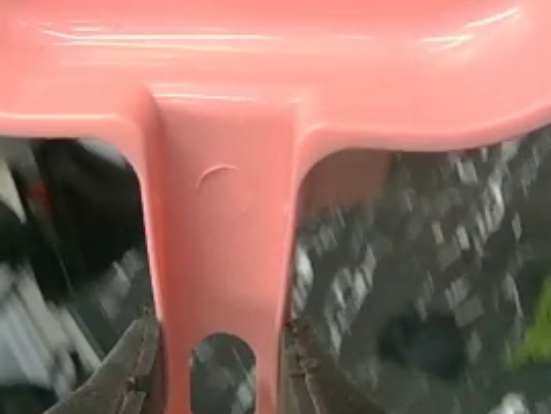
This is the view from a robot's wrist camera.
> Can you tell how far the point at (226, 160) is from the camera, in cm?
13.6 cm.
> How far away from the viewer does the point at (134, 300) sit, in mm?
790 mm.
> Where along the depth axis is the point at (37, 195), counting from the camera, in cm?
38.3 cm.
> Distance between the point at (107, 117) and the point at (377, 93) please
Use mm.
45 mm.
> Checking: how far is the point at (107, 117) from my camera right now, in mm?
127 mm.
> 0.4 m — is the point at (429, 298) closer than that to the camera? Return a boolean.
False
